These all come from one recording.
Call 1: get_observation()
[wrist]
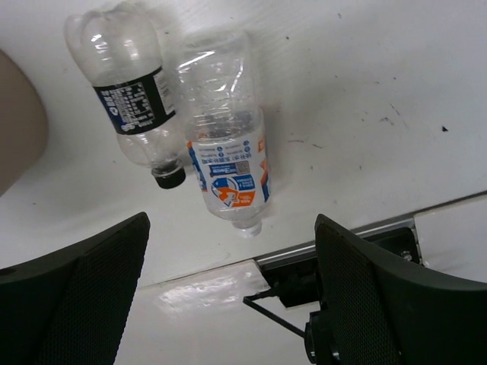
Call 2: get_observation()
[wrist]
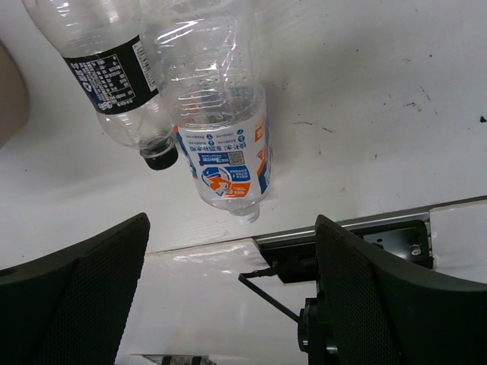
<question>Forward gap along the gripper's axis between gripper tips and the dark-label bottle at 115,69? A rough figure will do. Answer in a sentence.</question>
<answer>Along the tool axis, the dark-label bottle at 115,69 sits beyond the tool tip by 94 mm.</answer>
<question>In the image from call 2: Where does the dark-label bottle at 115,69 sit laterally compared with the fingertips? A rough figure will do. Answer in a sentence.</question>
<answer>Measured left/right from the fingertips, the dark-label bottle at 115,69 sits 76 mm to the left.</answer>
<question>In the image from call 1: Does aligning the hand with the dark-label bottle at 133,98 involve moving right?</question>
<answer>no</answer>
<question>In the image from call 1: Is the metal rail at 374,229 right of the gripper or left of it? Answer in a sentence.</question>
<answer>To grasp the metal rail at 374,229, the jaws have to slide right.</answer>
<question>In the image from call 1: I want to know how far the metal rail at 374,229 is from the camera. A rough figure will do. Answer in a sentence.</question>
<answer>From where the picture was taken, the metal rail at 374,229 is about 364 mm away.</answer>
